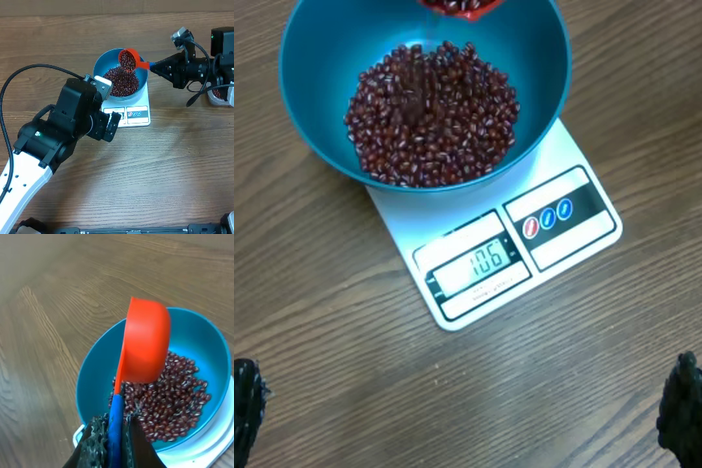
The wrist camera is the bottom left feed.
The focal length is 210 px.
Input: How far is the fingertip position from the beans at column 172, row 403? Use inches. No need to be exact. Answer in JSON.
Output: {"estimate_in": 6}
